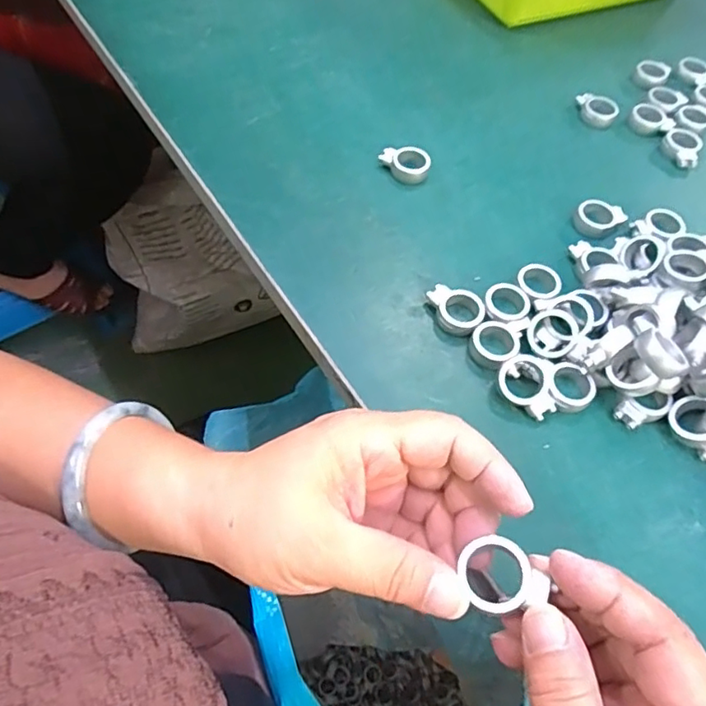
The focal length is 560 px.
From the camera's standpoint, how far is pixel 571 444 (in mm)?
286

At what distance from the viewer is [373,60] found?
0.450m

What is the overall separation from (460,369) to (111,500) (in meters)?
0.182

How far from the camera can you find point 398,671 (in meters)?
0.778

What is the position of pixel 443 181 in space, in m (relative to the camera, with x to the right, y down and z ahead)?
(0.062, -0.117, 0.384)

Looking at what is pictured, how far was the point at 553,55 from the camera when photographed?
18.84 inches

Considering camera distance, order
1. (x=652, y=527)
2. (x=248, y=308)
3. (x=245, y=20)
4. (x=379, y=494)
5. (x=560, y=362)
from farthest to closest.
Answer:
(x=248, y=308), (x=245, y=20), (x=560, y=362), (x=652, y=527), (x=379, y=494)

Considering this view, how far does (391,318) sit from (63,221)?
684 millimetres

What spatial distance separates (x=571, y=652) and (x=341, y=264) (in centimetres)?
23.0

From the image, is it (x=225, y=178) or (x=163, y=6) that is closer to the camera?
(x=225, y=178)

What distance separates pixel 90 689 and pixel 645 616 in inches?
6.70

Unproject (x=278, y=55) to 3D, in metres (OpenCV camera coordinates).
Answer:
(-0.059, -0.234, 0.444)

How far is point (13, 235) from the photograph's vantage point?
0.844m

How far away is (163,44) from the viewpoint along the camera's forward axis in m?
0.438

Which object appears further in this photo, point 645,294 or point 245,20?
point 245,20

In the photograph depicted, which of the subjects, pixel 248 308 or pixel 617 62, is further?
pixel 248 308

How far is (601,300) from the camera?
32.2 cm

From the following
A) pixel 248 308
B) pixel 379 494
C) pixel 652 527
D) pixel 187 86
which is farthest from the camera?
pixel 248 308

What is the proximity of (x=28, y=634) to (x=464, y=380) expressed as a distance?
218 millimetres

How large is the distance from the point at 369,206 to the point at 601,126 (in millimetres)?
204

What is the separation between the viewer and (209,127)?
0.394m

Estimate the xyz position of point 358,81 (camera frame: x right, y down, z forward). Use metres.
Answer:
(0.004, -0.209, 0.434)

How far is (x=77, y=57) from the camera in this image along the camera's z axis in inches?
27.99
